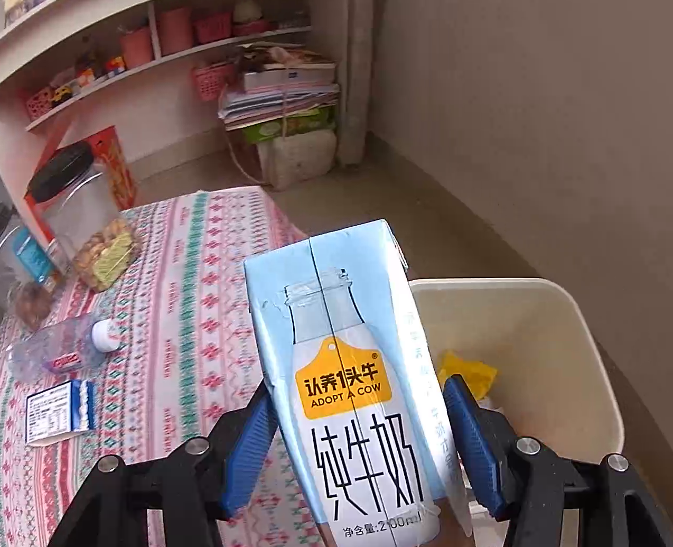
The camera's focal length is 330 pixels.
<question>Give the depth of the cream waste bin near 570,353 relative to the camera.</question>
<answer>Looks like 27.9 cm.</answer>
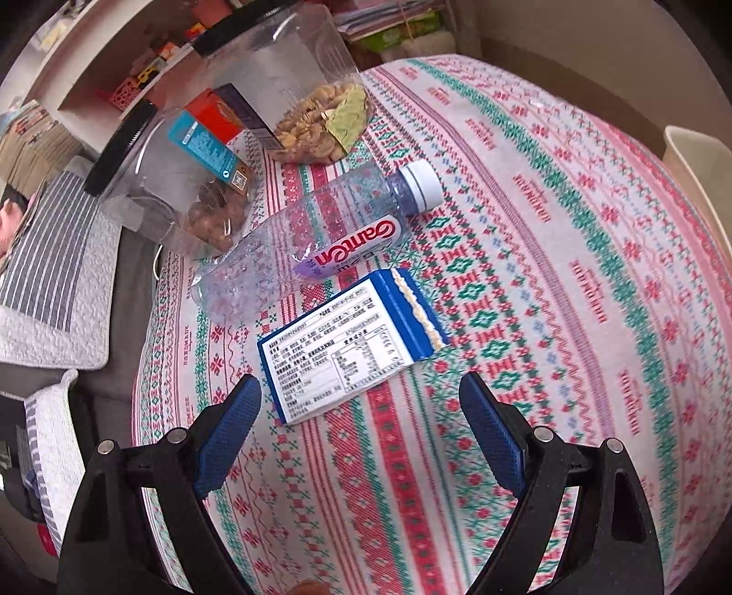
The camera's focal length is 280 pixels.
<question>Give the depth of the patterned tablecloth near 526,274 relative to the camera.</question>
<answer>Looks like 14.1 cm.</answer>
